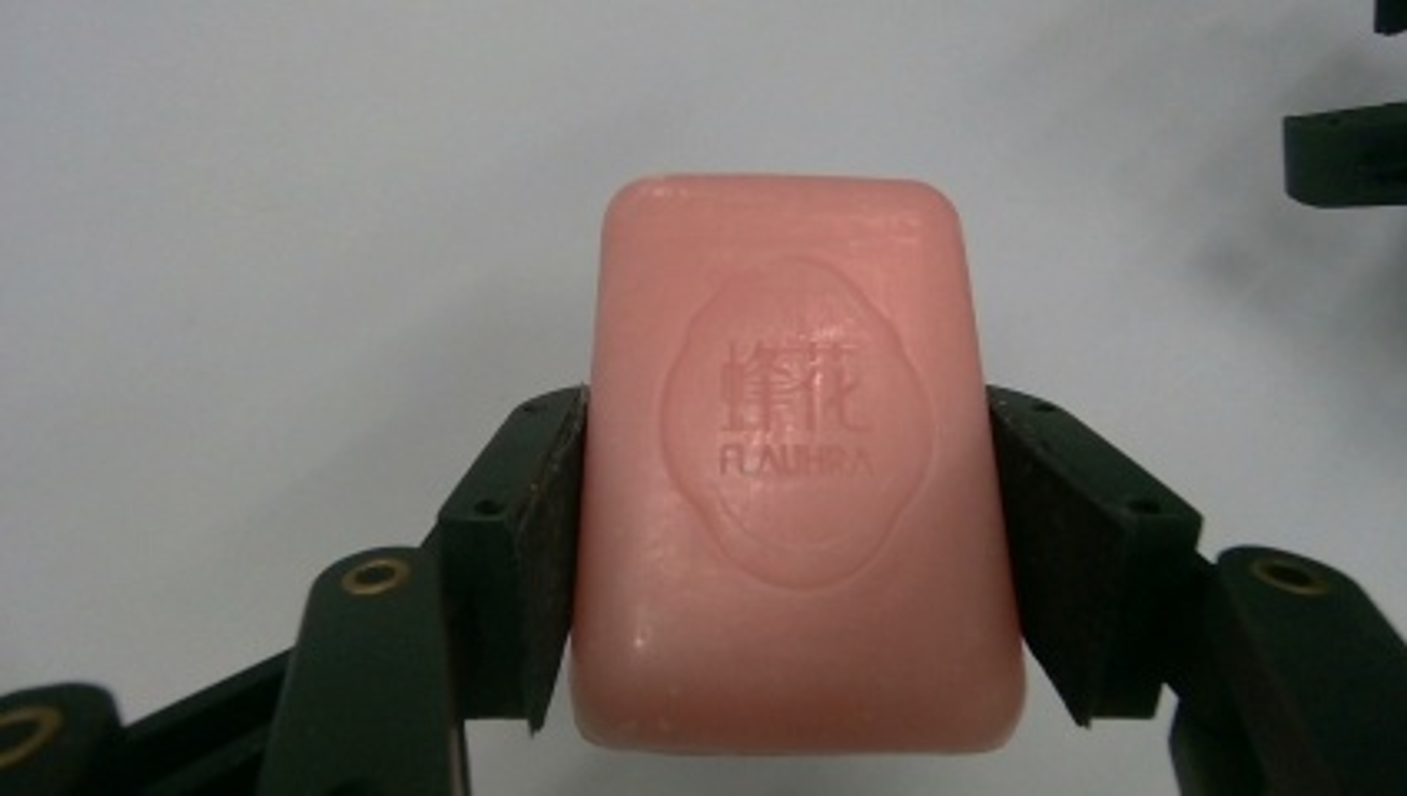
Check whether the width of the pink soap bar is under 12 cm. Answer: Yes
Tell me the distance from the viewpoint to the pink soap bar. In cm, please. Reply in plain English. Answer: Relative to the camera, the pink soap bar sits at a depth of 7.6 cm.
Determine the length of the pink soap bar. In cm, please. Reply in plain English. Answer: At its longest, the pink soap bar measures roughly 6.7 cm.
